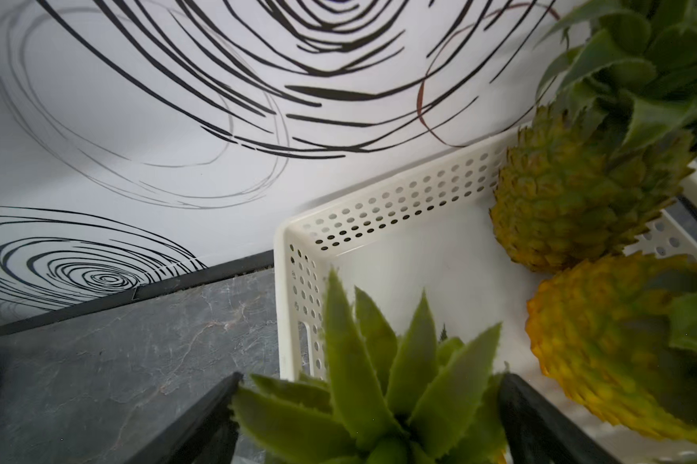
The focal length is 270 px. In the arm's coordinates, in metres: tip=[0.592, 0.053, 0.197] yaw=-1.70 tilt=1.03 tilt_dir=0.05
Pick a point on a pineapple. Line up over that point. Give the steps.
Pineapple: pixel (661, 76)
Going straight down, the gripper lands at: (427, 399)
Offset right in the picture ~ 0.131 m
Offset up in the picture ~ 0.111 m
Picture right, in the arm's axes = (cos(yaw), sin(yaw)) = (cos(-1.70), sin(-1.70)) = (-0.129, -0.992)
Picture up, in the arm's axes = (-sin(yaw), cos(yaw)) = (0.992, -0.129)
Move = offset right * picture right + offset up * picture up = 0.131 * (-0.129, -0.992) + 0.111 * (0.992, -0.129) = (0.093, -0.144) m
Goal = tip + move = (0.592, 0.053) + (0.093, -0.144) = (0.685, -0.091) m
Distance to move = sqrt(0.093**2 + (-0.144)**2) = 0.171 m
Already lined up (within 0.02 m)? 0.171 >= 0.02, so no
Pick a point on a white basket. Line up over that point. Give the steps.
White basket: pixel (405, 236)
Going straight down, the gripper lands at: (427, 399)
Offset right in the picture ~ -0.010 m
Offset up in the picture ~ 0.155 m
Picture right, in the arm's axes = (cos(yaw), sin(yaw)) = (cos(-1.70), sin(-1.70)) = (-0.129, -0.992)
Picture up, in the arm's axes = (-sin(yaw), cos(yaw)) = (0.992, -0.129)
Move = offset right * picture right + offset up * picture up = -0.010 * (-0.129, -0.992) + 0.155 * (0.992, -0.129) = (0.155, -0.010) m
Goal = tip + move = (0.592, 0.053) + (0.155, -0.010) = (0.747, 0.043) m
Distance to move = sqrt(0.155**2 + (-0.010)**2) = 0.155 m
Already lined up (within 0.02 m)? 0.155 >= 0.02, so no
